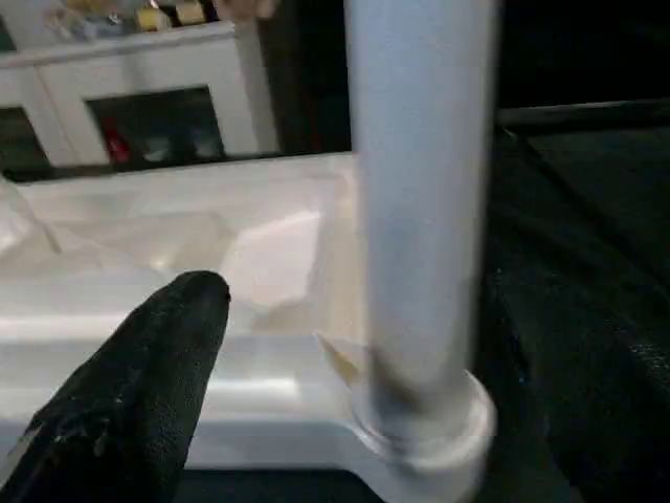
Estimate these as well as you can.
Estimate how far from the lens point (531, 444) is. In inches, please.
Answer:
6.6 in
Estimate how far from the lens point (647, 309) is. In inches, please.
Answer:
8.8 in
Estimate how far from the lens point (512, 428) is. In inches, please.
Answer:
6.9 in
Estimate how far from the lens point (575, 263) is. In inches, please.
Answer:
10.6 in
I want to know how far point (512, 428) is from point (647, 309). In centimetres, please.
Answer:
11.5 cm
